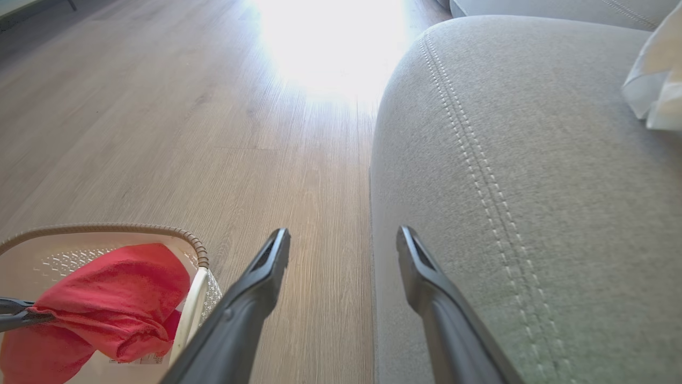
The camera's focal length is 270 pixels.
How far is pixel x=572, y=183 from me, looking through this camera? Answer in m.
Around 0.13 metres.

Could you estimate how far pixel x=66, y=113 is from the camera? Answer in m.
Around 0.74 metres.

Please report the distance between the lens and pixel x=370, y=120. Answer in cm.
Around 74 centimetres.

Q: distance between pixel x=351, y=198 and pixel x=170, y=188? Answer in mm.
Around 387 millimetres.

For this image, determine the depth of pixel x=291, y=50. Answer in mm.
Around 1013 millimetres.

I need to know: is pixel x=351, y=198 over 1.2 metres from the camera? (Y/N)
N.

